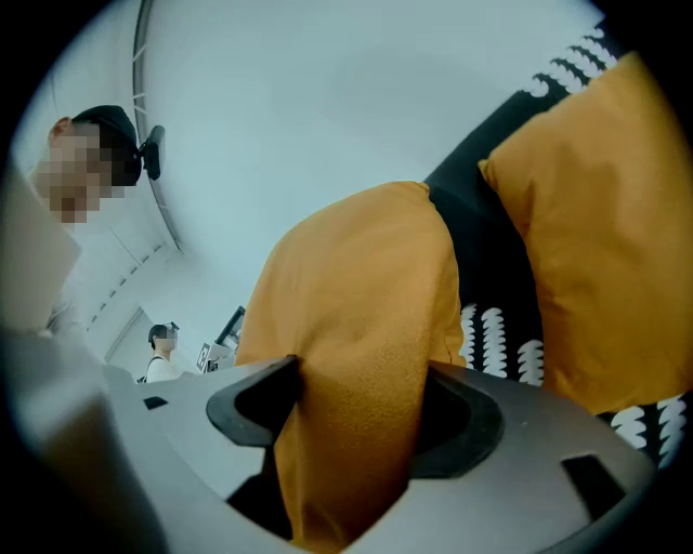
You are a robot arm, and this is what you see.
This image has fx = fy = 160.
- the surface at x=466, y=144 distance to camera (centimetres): 23.8
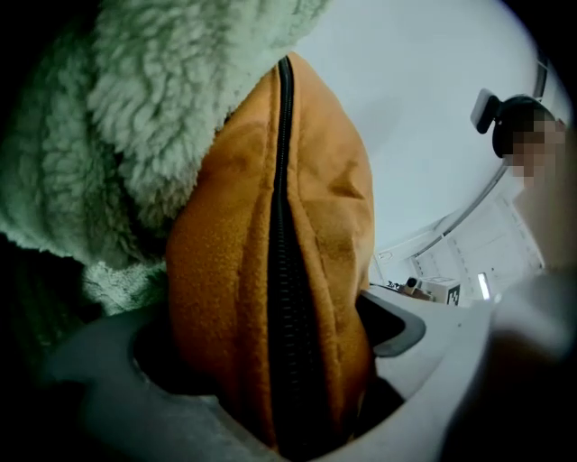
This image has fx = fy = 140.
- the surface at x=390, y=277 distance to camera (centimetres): 424.2
